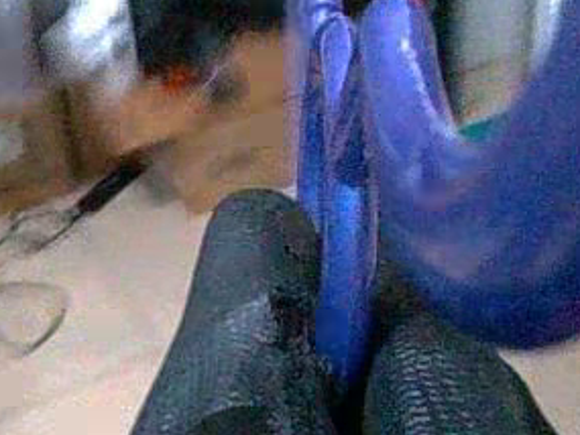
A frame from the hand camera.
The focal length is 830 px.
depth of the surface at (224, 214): 9.0 cm
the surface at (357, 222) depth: 7.7 cm
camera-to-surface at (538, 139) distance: 5.8 cm
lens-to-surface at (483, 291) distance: 6.2 cm
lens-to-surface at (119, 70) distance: 27.2 cm
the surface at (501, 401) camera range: 6.7 cm
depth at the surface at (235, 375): 6.4 cm
